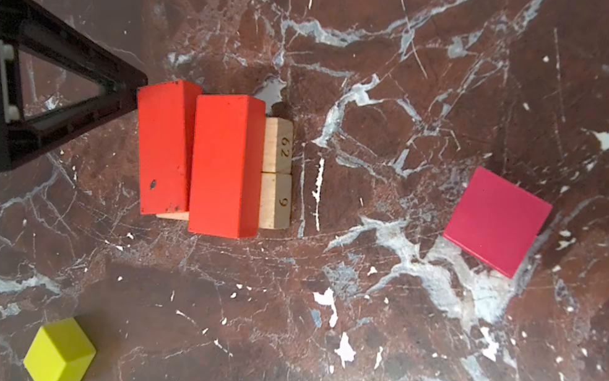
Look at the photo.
The z-distance from the camera to the point at (104, 4) is 11.2 inches.
Of the point at (532, 172) and the point at (28, 331), the camera is farther from the point at (28, 331).
The segment joining the point at (31, 280) and the point at (111, 261) has a length of 3.1 inches.
Of the point at (31, 280) and the point at (574, 150), the one nearer the lens is the point at (574, 150).
